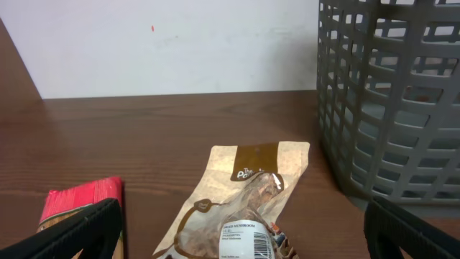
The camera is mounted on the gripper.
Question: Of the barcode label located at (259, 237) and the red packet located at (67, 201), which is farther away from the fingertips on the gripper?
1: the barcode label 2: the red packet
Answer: 2

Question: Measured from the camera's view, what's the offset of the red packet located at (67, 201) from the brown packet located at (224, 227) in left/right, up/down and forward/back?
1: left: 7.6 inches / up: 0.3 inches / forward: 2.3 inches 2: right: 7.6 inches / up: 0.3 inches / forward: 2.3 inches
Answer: 1

